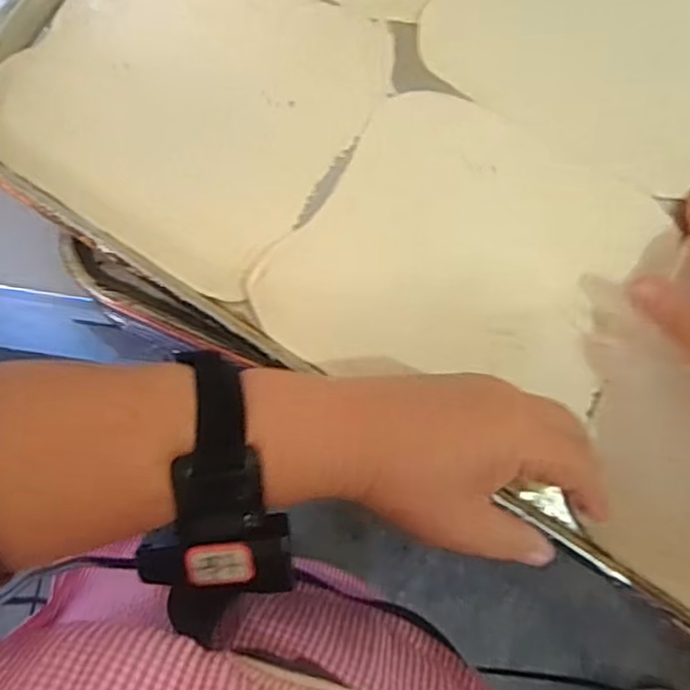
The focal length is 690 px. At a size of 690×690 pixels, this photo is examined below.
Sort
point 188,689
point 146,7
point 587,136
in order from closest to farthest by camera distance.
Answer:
point 188,689, point 146,7, point 587,136

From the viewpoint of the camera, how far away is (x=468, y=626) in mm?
1289

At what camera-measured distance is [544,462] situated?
12.30 inches

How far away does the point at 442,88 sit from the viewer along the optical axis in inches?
16.11

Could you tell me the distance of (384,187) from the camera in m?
0.397

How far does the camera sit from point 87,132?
14.49 inches

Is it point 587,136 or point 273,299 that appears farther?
point 587,136

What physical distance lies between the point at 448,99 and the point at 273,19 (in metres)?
0.112

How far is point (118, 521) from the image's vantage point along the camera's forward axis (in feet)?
0.858

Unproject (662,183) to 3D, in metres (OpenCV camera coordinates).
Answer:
(0.173, -0.094, 0.426)

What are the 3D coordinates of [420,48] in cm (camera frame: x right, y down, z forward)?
(4.0, -17.5, 40.8)

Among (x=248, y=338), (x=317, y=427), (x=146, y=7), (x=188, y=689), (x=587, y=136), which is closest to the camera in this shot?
(x=188, y=689)

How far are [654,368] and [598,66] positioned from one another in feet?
0.580

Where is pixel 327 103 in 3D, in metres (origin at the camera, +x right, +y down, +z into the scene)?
(-0.014, -0.141, 0.394)

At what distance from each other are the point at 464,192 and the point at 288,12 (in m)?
0.146

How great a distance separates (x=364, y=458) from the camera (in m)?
0.293

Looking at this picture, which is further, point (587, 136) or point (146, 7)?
point (587, 136)

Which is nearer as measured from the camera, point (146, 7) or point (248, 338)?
point (248, 338)

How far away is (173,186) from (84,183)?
50mm

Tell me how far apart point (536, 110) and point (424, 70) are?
2.67 inches

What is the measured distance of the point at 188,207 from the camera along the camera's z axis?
14.77 inches

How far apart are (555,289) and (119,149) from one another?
10.12 inches

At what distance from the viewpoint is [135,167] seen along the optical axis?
37.2 centimetres
